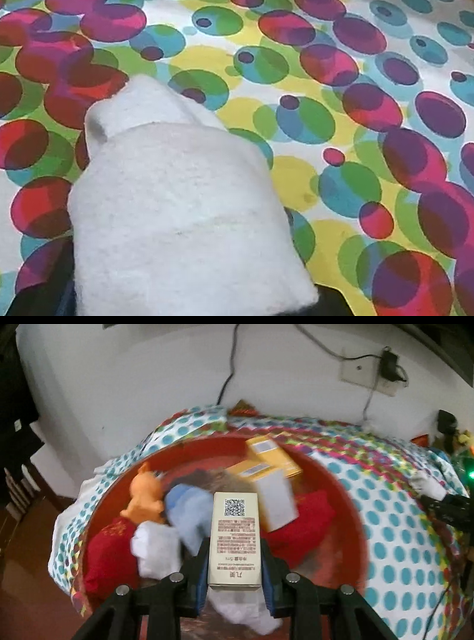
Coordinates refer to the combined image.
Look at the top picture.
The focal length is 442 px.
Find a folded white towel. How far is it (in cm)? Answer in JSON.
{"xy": [179, 223], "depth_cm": 8.7}
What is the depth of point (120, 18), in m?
0.20
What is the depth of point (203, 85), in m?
0.18
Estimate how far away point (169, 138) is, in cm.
9.9
